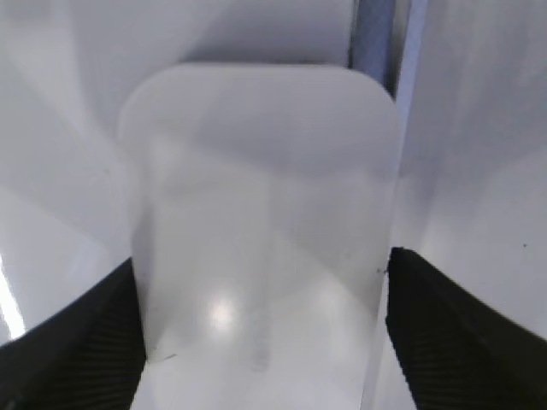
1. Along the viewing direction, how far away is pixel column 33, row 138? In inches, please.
4.5 in.
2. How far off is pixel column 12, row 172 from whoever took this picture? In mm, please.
117 mm.
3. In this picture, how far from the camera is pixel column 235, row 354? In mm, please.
111 mm.
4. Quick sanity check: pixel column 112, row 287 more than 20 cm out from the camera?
No.
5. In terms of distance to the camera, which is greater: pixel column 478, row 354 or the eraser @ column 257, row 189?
The eraser @ column 257, row 189.
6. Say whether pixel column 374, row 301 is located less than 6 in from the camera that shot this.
Yes.
